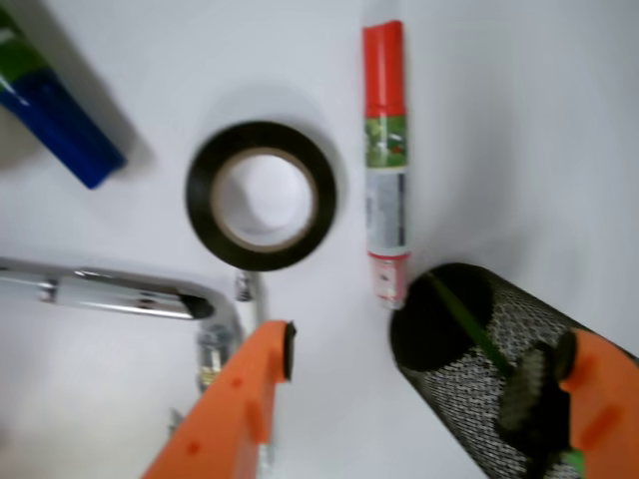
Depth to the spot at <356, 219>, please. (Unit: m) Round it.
0.18 m
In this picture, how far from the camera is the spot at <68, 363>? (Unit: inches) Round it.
6 in
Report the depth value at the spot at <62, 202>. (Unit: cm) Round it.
13 cm
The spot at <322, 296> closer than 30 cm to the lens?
yes
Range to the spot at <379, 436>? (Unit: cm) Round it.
24 cm
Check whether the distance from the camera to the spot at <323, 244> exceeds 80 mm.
yes
